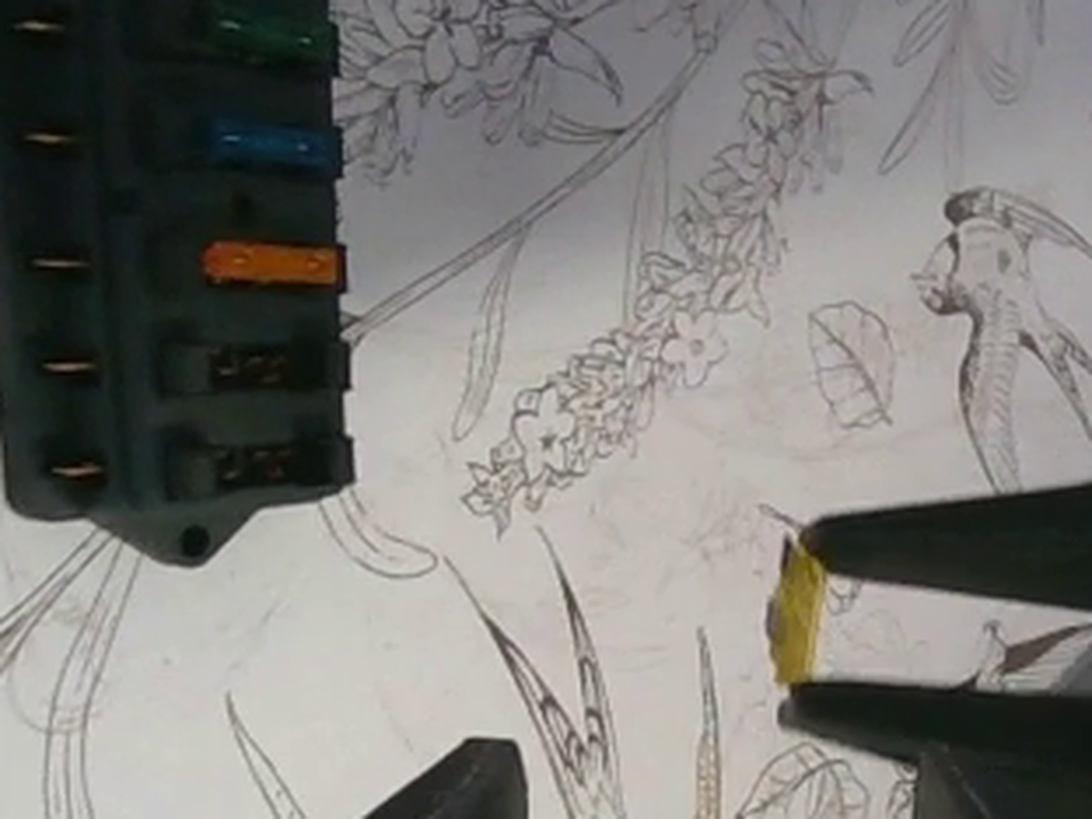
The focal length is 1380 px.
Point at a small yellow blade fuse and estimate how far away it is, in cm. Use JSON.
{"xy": [799, 600], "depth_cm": 19.3}
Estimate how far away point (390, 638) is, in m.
0.271
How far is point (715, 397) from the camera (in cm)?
33.6
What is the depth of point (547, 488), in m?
0.297
